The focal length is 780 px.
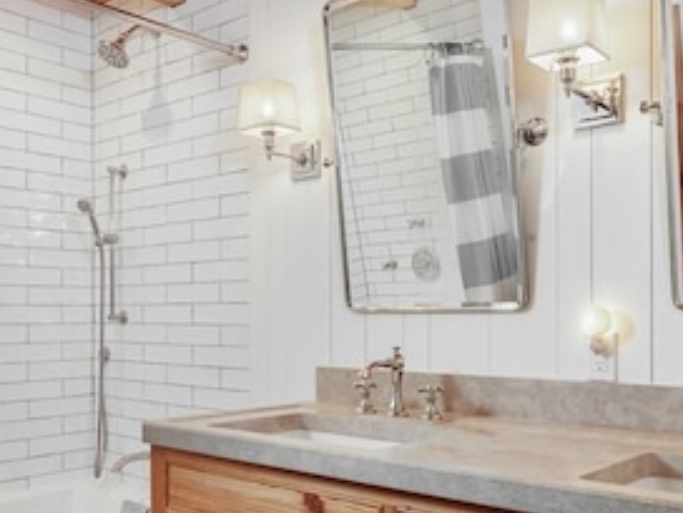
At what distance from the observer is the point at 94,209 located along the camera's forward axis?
3.35 m

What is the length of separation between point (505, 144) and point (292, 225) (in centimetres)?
78

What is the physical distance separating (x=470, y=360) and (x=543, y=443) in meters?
0.50

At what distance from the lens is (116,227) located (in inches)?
128

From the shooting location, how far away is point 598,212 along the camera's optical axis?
1881mm

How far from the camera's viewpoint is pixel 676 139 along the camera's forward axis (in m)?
1.77

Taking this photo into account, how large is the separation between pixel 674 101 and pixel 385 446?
103 cm

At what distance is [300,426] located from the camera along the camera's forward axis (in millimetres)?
2101

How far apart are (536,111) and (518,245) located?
329mm

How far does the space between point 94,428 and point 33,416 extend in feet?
0.89

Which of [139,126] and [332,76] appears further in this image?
[139,126]

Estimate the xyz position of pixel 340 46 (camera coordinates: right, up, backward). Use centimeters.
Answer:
(0, 61, -243)

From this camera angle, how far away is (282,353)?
2521mm

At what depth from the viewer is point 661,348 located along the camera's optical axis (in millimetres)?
1750

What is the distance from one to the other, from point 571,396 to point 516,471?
0.61 meters

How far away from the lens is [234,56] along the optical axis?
9.03 ft

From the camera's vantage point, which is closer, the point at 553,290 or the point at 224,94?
the point at 553,290

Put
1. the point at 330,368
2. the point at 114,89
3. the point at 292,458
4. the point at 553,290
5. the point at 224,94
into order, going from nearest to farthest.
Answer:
the point at 292,458 → the point at 553,290 → the point at 330,368 → the point at 224,94 → the point at 114,89

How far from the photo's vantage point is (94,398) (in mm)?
3294

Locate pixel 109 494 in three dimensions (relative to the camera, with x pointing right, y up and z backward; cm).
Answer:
(-95, -97, -308)

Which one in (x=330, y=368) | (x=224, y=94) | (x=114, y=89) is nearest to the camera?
(x=330, y=368)

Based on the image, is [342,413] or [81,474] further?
[81,474]

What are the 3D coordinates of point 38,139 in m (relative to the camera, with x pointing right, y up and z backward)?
(-1.22, 0.46, -3.24)
